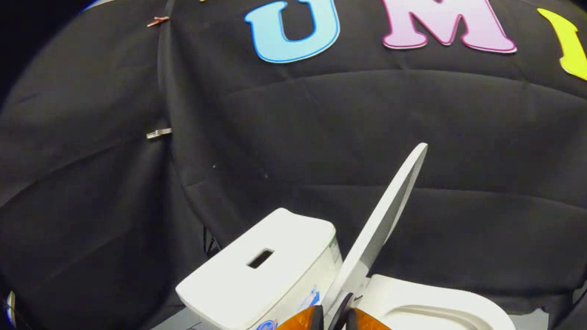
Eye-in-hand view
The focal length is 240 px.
(1) Give the 3D distance separating the spot at (412, 291) and the point at pixel (447, 322). Measure in millimeters. A rough figure will do.
Solution: I get 127 mm.
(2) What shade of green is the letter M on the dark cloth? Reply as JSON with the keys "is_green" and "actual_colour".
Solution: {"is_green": false, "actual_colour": "pinkish purple"}
(3) Please tell me whether the spot at (406, 110) or the spot at (417, 323) is farther from the camera.
Solution: Probably the spot at (406, 110).
(4) Compute the depth of the point at pixel (447, 322) in camera coordinates. Measure in millimeters. A rough figure will do.
Solution: It's 347 mm away.
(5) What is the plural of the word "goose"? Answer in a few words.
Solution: The plural is "geese".
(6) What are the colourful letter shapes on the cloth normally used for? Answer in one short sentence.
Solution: They are normally used for spelling out words or names, often as decoration.
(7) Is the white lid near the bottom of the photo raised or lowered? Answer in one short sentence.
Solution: The white lid is raised.
